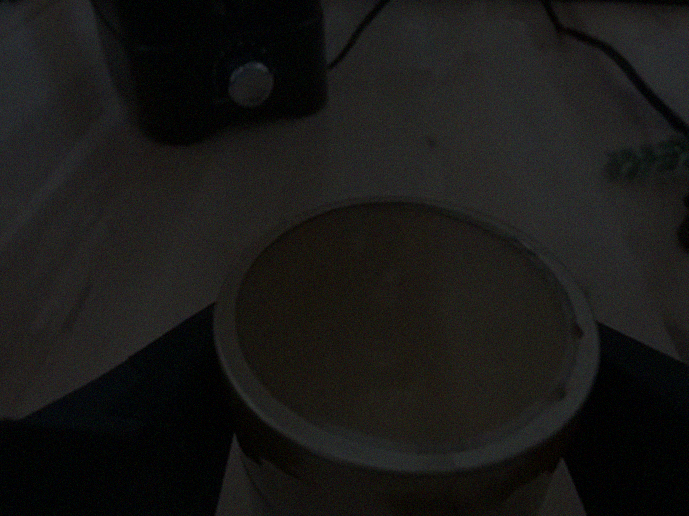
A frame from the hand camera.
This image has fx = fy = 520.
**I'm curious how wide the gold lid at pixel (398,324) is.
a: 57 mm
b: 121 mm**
a

